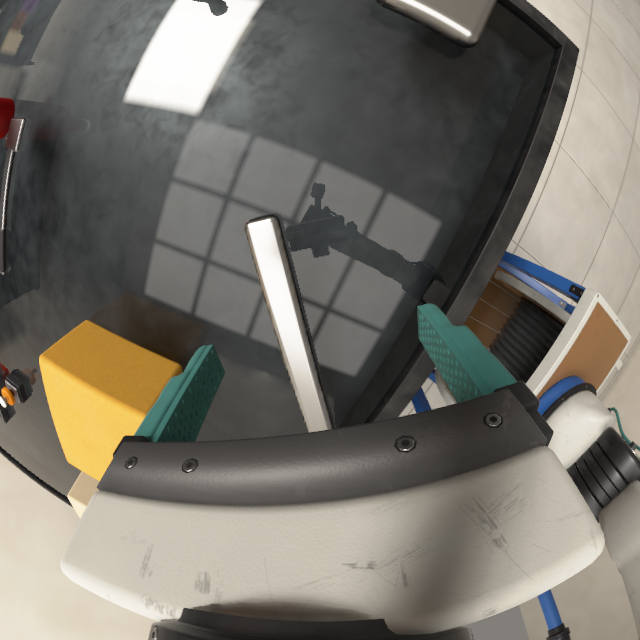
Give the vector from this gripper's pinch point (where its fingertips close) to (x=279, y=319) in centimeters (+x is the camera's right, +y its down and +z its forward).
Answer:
(-4.0, -1.2, 14.6)

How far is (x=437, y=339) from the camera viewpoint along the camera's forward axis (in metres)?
0.117

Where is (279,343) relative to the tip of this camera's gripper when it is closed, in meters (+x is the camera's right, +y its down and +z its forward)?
(-0.042, 0.014, 0.160)

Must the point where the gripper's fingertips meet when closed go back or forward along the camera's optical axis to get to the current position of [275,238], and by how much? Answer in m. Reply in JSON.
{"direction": "forward", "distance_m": 0.111}

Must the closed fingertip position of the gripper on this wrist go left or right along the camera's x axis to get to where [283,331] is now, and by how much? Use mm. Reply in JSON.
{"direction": "left", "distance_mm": 36}

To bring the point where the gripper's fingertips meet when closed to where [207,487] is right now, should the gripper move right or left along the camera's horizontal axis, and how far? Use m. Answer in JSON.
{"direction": "left", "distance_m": 0.022}

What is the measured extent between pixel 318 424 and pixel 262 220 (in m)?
0.259

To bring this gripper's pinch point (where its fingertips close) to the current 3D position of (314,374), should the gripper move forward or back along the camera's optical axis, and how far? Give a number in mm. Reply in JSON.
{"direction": "forward", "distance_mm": 177}

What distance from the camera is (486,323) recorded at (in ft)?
3.625

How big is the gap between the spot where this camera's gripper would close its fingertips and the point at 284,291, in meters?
0.143

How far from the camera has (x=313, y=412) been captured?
353mm

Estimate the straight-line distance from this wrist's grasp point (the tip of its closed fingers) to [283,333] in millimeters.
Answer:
157

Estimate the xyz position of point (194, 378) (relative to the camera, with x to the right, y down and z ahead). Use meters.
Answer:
(-0.059, 0.027, 0.124)

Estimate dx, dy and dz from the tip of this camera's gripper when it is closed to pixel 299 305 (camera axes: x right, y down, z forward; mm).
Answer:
(-19, -27, 146)

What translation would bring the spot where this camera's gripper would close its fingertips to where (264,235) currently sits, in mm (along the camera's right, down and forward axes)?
(-50, -91, 109)

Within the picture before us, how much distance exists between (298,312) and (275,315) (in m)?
0.024

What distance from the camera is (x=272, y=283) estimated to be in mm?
282

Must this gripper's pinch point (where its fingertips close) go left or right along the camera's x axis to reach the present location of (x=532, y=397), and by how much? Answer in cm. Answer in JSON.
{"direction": "right", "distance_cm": 6.5}

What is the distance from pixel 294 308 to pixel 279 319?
20 millimetres

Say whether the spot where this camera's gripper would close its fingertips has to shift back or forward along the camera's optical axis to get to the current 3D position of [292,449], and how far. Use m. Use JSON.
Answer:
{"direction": "back", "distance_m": 0.092}
